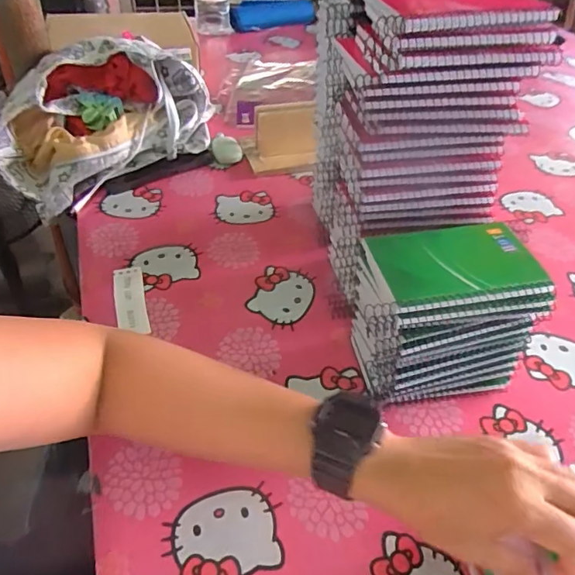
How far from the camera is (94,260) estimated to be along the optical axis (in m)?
0.594

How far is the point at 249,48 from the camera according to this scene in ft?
3.666

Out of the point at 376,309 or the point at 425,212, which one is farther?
the point at 425,212

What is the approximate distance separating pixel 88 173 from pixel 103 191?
0.103 feet

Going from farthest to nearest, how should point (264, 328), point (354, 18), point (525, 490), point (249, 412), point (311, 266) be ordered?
point (311, 266)
point (264, 328)
point (354, 18)
point (249, 412)
point (525, 490)

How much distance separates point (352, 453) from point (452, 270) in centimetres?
18.0

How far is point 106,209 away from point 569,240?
0.611 metres

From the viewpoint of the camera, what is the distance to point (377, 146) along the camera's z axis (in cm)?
43.2

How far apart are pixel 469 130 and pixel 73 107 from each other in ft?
1.727

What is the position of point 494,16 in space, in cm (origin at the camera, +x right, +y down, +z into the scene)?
(15.3, -20.1, 38.0)

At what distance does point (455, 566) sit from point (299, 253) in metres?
0.365

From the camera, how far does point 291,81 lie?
967mm

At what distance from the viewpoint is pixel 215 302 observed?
551 millimetres

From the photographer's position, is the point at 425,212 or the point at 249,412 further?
the point at 425,212

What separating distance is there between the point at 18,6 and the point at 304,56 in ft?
1.911

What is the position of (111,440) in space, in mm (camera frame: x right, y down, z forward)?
(-150, 131, 423)

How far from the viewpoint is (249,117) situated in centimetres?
83.4

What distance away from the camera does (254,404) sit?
319 mm

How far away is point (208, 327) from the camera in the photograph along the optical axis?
52.8 cm

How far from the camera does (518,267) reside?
0.407 m

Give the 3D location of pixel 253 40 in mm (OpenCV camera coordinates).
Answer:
(-79, -561, 1152)

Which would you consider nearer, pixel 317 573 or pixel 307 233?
pixel 317 573

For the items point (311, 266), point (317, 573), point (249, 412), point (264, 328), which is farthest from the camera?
point (311, 266)
